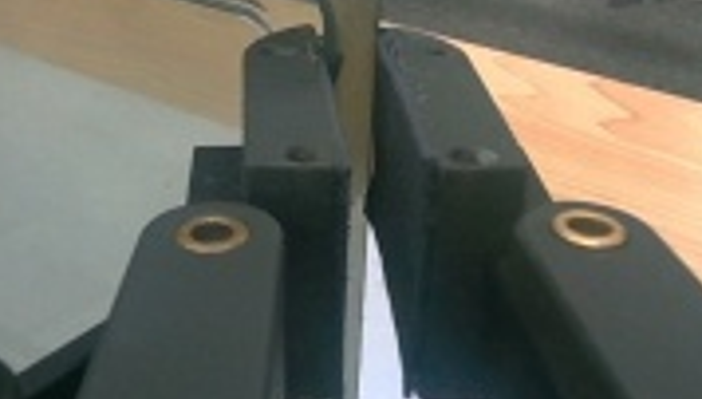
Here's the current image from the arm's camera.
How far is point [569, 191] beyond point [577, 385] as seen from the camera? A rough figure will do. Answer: 25 cm
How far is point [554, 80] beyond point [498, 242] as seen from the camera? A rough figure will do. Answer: 27 cm
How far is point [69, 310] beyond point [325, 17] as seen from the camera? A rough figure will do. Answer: 8 cm
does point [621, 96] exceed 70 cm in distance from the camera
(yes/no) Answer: no
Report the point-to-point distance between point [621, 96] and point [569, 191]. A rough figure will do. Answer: 6 cm
